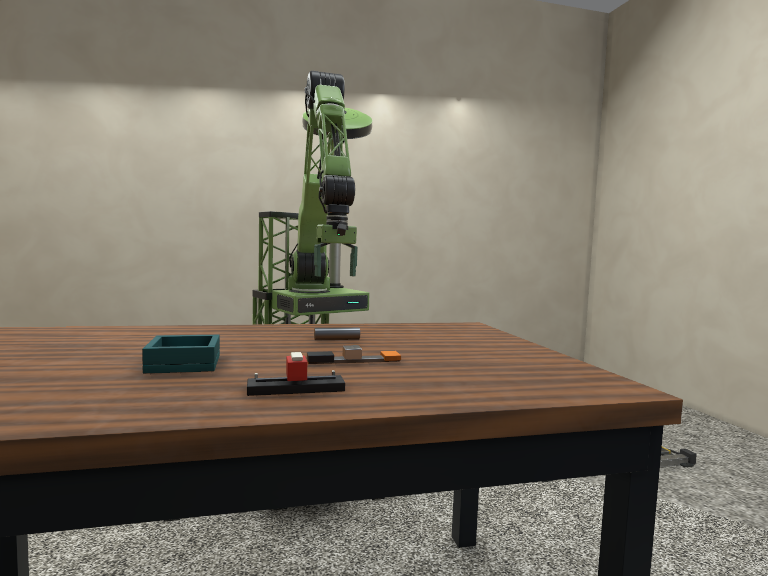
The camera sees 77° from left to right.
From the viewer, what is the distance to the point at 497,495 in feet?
7.073

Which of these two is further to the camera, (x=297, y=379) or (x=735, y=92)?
(x=735, y=92)

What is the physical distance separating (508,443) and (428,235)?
3.297 meters

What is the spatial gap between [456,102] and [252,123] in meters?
1.670

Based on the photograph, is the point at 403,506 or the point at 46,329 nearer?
the point at 46,329

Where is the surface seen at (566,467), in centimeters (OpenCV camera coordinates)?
(34.4, 33.8, 91.2)

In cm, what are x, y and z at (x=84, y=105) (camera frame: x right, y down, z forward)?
(-208.5, -127.1, 337.0)

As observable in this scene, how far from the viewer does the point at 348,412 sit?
80.7 centimetres

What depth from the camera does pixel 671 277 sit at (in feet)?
11.891

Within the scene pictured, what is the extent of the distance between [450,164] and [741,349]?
2448mm

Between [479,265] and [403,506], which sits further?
[479,265]

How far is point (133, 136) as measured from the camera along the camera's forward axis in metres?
3.464

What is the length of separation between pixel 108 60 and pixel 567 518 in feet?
12.931

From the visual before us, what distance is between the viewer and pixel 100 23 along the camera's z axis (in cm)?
334.6

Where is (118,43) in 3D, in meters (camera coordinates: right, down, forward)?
(-1.856, -1.710, 3.384)

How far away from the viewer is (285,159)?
3740 mm

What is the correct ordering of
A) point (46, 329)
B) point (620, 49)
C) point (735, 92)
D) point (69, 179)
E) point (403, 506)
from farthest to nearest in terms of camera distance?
point (620, 49) > point (69, 179) > point (735, 92) > point (403, 506) > point (46, 329)

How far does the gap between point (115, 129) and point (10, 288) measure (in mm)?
1326

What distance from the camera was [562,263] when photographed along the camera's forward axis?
443.5 centimetres

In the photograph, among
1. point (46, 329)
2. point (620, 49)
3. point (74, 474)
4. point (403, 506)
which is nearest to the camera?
point (74, 474)

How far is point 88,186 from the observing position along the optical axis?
11.237ft

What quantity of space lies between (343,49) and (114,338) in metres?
3.185

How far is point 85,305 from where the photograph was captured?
349.5 cm
